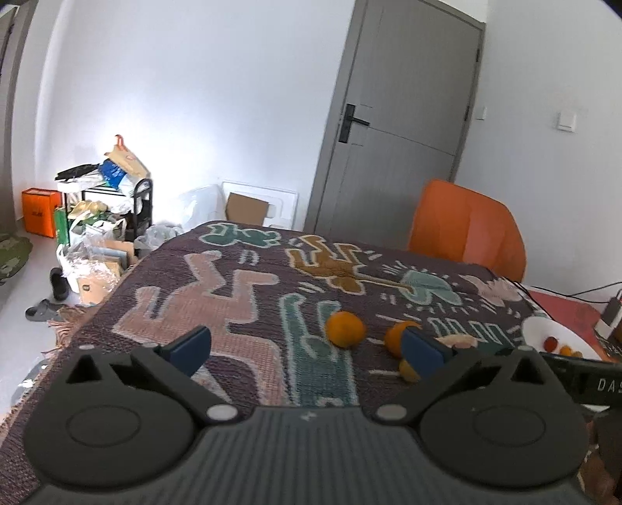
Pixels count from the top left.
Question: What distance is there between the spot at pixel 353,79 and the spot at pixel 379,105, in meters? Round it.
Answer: 0.21 meters

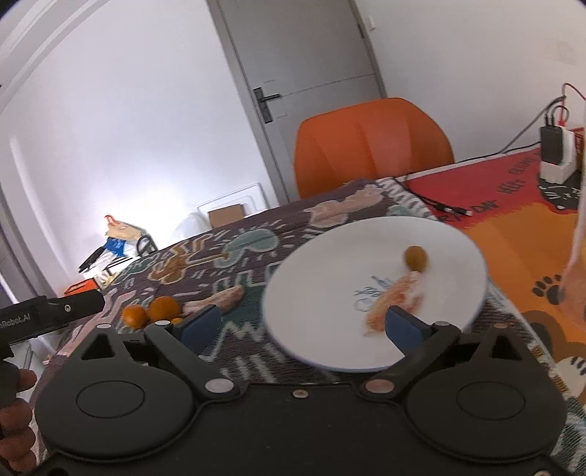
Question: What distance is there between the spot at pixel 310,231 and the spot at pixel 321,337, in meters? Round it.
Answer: 0.22 meters

